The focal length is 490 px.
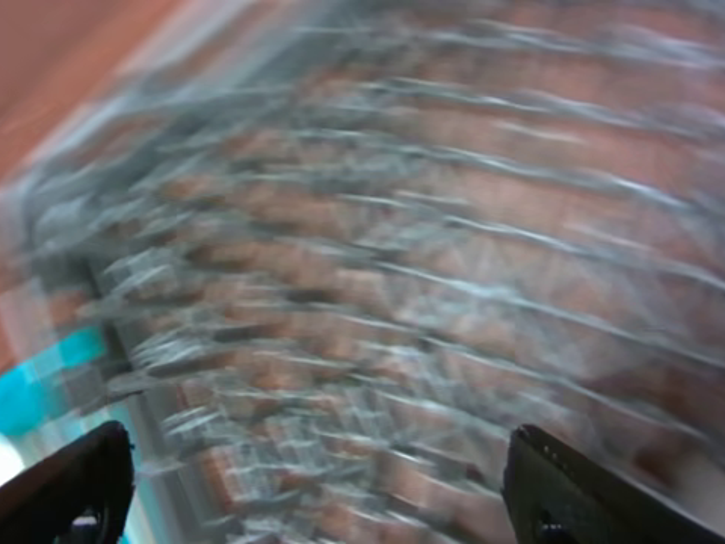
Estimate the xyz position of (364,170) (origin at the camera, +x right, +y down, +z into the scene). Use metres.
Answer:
(0.001, -0.070, 0.337)

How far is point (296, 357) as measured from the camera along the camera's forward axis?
0.35 m

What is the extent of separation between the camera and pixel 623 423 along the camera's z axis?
0.28 metres

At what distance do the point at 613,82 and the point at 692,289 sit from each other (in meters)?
0.12

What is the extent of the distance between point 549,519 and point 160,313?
0.36 meters

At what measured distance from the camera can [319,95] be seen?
34.9 cm

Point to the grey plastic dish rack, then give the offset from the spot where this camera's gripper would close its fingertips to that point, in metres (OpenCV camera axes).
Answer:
[443, 227], offset (0.059, -0.063, 0.222)

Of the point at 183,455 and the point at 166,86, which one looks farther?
the point at 166,86

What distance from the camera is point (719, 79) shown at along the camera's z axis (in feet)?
0.88

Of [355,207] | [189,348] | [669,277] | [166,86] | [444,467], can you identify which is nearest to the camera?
[669,277]

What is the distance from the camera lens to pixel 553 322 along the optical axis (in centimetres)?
29.0

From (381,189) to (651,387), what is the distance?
0.19 metres

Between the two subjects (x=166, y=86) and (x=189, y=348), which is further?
(x=166, y=86)

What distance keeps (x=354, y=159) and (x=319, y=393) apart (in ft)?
0.54

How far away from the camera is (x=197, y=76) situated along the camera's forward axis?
1.317 feet

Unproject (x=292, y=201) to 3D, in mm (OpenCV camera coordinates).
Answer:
(-52, -51, 355)

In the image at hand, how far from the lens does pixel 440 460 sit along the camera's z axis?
12.14 inches

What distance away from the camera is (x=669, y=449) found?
267 mm
